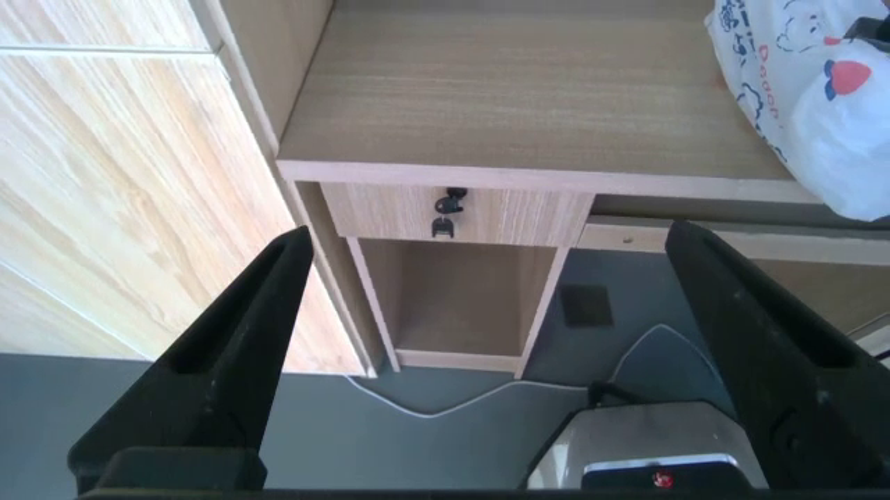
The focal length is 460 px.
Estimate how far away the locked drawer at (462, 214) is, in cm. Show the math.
Actual size ≈ 28.5 cm
Opposite edges: (330, 209), (584, 220)
Size in pixels = sqrt((584 - 330)^2 + (220 - 209)^2) = 254 px
Distance from the camera = focal length * actual size / size in pixels = 460 * 28.5 / 254 = 51.6 cm
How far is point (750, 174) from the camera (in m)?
0.424
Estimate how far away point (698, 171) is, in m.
0.424
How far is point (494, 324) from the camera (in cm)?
98.3
